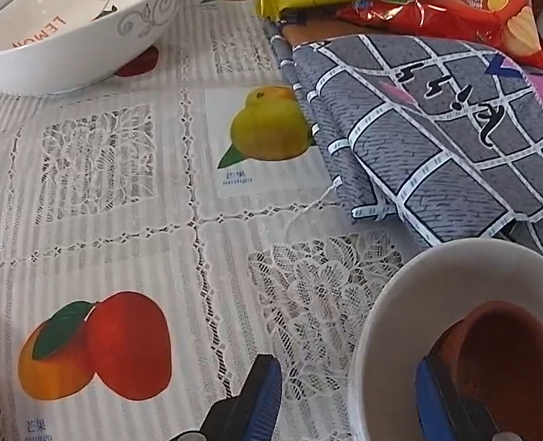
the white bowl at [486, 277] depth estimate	147 mm
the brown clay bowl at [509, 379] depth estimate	128 mm
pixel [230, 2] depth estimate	369 mm
